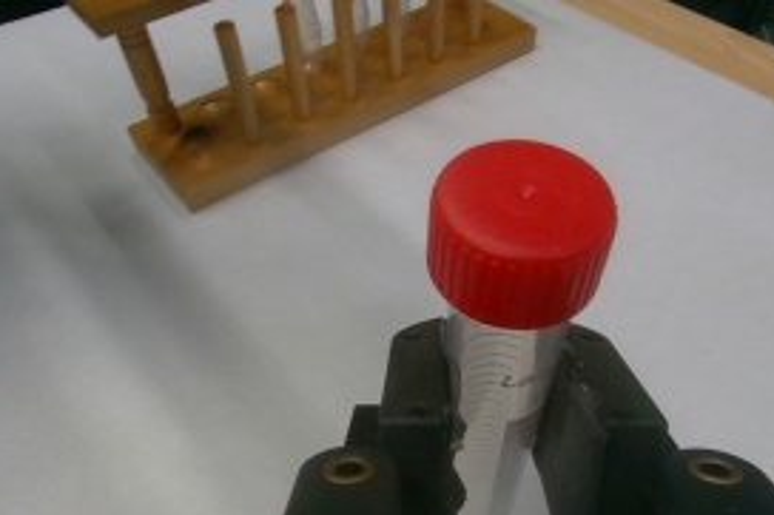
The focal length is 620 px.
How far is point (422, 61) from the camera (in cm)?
35.5
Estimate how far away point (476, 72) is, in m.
0.370
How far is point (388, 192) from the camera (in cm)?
31.4
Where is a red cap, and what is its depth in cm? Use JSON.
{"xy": [522, 234], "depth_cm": 6.5}
